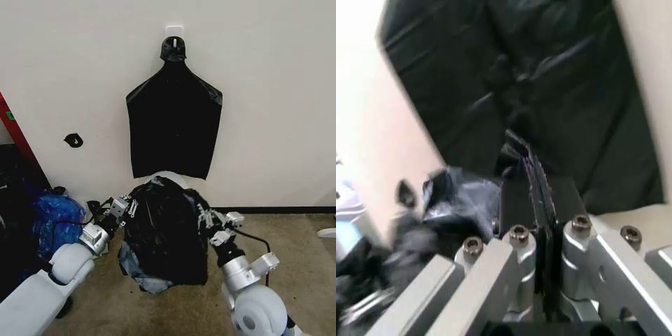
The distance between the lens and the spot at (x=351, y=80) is 0.533 meters.
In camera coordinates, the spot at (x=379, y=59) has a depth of 0.484 meters.
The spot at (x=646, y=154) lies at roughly 0.296 meters from the camera.
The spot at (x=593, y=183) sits 0.363 meters from the camera.
